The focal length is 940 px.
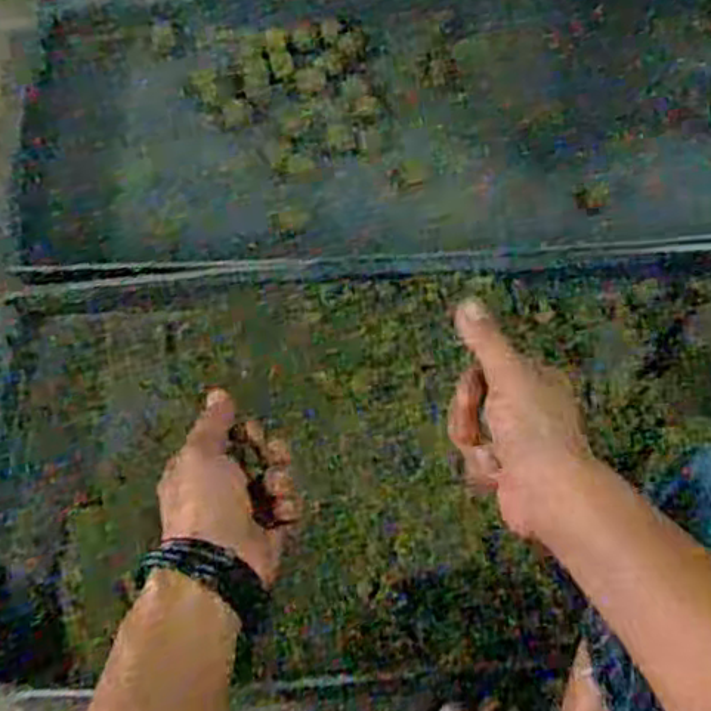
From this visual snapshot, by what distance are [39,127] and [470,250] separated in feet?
1.545

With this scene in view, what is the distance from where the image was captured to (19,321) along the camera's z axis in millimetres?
859

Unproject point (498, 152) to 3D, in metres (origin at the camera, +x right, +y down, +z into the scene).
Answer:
(0.151, -0.213, 0.967)

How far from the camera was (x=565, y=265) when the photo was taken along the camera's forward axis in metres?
0.912

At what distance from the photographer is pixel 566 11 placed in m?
0.983

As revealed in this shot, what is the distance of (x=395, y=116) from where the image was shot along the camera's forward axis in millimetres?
1002

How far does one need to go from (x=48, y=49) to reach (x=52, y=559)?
0.561m

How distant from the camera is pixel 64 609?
82.0 cm

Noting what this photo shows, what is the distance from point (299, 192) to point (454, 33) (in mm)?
254

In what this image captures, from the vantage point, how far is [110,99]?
1.022 metres

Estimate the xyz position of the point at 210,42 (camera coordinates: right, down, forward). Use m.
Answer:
(-0.162, -0.352, 1.053)

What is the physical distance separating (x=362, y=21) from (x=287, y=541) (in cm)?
58.3

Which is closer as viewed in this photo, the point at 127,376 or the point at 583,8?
the point at 127,376

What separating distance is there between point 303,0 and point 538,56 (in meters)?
0.281

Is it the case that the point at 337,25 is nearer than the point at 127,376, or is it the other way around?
the point at 127,376

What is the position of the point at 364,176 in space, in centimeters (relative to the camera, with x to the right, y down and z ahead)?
(1.0, -18.9, 98.1)

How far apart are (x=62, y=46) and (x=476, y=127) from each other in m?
0.466

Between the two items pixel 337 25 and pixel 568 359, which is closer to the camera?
pixel 568 359

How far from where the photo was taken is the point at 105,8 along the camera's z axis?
107.3cm

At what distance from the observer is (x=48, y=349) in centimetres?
86.1

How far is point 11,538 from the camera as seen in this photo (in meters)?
0.817
